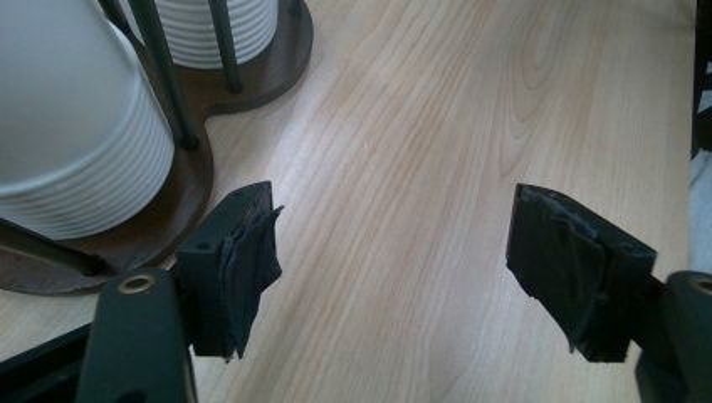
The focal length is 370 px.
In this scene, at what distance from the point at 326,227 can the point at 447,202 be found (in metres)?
0.069

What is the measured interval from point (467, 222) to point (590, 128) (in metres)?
0.123

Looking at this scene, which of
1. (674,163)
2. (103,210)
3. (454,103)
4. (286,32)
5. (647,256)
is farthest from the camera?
(674,163)

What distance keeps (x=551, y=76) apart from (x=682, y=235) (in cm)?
13.1

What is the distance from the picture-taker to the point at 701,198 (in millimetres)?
245

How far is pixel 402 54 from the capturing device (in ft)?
0.758

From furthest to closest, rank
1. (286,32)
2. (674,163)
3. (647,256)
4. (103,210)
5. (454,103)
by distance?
(674,163), (454,103), (286,32), (103,210), (647,256)

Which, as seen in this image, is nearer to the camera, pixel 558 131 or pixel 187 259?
pixel 187 259

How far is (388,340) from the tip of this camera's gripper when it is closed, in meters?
0.083

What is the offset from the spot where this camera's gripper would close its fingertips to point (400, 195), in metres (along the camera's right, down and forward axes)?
(0.014, -0.005, 0.083)

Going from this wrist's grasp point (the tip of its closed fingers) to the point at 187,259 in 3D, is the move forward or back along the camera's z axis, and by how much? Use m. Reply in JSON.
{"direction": "back", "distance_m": 0.044}

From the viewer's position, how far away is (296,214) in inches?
7.03

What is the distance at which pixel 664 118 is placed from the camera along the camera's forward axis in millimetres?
263

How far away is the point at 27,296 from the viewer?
143 mm

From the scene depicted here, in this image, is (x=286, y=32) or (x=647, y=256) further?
(x=286, y=32)

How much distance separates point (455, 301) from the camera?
0.180 m

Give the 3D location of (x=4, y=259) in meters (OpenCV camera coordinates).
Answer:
(-0.131, 0.021, 0.135)

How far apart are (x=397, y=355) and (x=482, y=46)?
207 millimetres

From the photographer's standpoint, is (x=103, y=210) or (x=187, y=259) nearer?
(x=187, y=259)

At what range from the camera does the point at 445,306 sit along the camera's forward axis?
0.178 metres

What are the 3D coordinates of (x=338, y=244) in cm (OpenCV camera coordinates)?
(-0.9, 2.1, 17.8)

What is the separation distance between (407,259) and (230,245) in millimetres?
123

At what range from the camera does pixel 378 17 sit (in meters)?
0.238

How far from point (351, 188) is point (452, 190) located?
2.25 inches

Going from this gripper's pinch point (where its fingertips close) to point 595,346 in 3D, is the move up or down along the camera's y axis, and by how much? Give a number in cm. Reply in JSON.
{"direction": "down", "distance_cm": 2.8}

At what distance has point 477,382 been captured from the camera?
16.9cm

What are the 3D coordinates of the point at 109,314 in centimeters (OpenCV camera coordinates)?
(-3.9, 1.8, 5.8)
